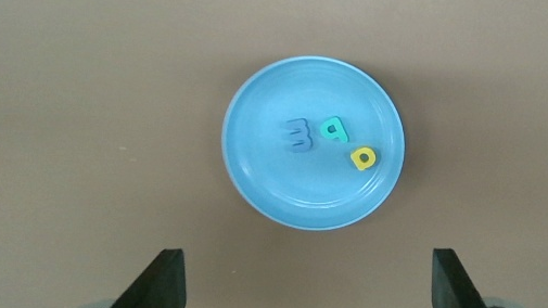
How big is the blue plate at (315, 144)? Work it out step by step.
True size ≈ 19.6 cm
Opposite edges: (222, 143), (404, 143)
Size in pixels = 404 - 222 = 182 px
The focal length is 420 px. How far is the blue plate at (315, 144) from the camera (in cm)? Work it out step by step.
Depth = focal length × true size / size in pixels = 420 × 19.6 / 182 = 45.2 cm
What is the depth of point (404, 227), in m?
0.496
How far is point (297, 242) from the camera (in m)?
0.507
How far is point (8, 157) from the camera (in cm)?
50.1
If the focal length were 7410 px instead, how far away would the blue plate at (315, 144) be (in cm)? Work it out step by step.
Depth = focal length × true size / size in pixels = 7410 × 19.6 / 182 = 798.0 cm
